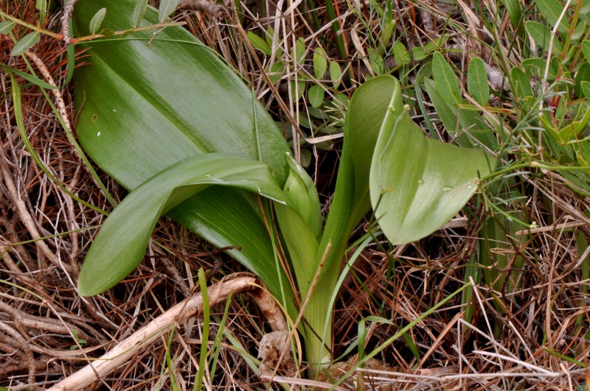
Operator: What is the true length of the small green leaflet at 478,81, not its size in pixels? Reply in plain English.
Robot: Physically, the small green leaflet at 478,81 is about 25 mm in length.
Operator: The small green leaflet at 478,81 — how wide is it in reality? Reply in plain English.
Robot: Width-wise, the small green leaflet at 478,81 comes in at 10 mm.
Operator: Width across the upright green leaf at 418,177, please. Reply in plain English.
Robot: The real width of the upright green leaf at 418,177 is roughly 57 mm.
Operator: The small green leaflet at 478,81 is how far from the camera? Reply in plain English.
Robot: The small green leaflet at 478,81 sits 437 mm from the camera.
